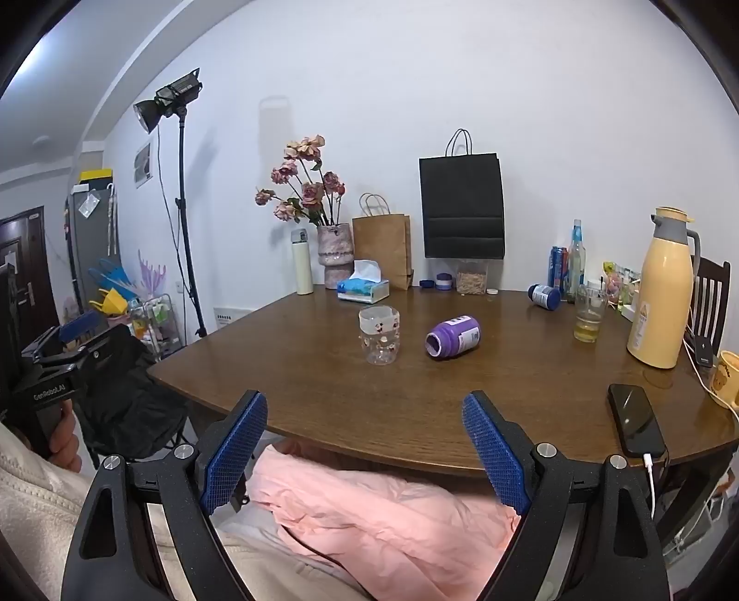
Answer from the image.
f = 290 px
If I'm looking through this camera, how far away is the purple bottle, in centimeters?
Approx. 47.2 cm
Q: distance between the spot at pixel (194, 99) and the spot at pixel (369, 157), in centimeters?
Approx. 87.1 cm
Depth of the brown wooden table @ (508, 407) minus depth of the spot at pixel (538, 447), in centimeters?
Approx. 27.6 cm
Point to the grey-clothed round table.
I can't find the grey-clothed round table in this picture.
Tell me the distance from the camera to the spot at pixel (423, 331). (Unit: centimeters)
Approx. 62.7 cm
